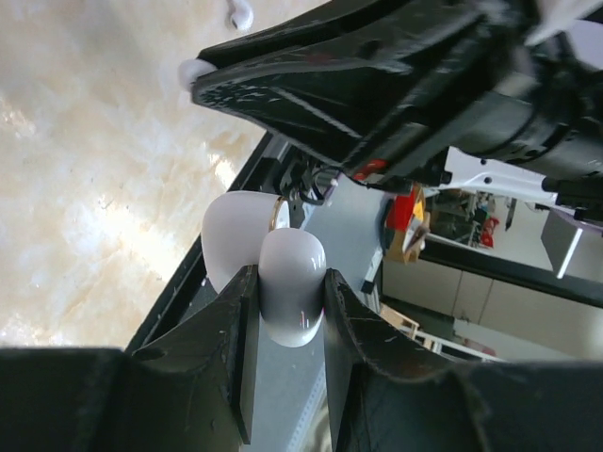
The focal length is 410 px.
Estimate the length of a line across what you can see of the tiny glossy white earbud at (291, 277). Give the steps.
Actual size ~ 4.0 cm
Edges: (285, 345), (296, 229)
Size in the image = sqrt((296 - 285)**2 + (345 - 229)**2) = 117 px
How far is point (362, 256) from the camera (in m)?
0.825
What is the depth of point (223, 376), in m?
0.072
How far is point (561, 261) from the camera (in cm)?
97.2
